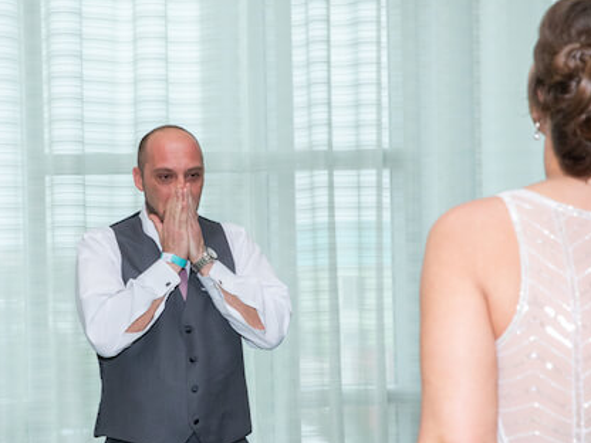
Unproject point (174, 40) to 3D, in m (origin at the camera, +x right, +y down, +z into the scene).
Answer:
(-0.51, -0.76, 3.33)

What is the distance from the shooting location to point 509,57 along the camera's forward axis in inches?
134

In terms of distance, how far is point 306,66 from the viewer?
333 cm

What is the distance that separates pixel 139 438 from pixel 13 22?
6.80 ft

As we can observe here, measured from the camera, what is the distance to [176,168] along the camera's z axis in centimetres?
208

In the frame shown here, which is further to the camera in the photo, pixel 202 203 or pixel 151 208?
pixel 202 203

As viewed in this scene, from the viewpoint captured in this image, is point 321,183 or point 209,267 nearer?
point 209,267

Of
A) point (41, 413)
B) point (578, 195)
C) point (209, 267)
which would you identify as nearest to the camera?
point (578, 195)

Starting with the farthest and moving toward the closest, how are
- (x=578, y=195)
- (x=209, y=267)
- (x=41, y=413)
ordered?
(x=41, y=413) > (x=209, y=267) > (x=578, y=195)

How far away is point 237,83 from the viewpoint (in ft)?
10.9

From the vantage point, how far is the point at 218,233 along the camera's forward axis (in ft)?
7.16

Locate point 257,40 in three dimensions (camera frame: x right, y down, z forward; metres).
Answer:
(-0.16, -0.74, 3.30)

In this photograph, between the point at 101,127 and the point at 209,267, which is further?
the point at 101,127

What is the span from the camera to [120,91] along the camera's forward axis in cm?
330

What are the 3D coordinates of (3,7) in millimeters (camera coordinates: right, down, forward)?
(-1192, -874, 3226)

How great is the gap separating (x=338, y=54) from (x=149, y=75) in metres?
0.79

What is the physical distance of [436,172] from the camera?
3385mm

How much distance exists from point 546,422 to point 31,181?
8.77 feet

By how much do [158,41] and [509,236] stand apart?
101 inches

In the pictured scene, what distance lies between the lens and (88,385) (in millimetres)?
3211

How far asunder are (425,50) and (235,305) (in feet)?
5.98

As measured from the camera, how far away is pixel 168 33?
333cm

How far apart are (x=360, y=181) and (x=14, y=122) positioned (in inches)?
56.7
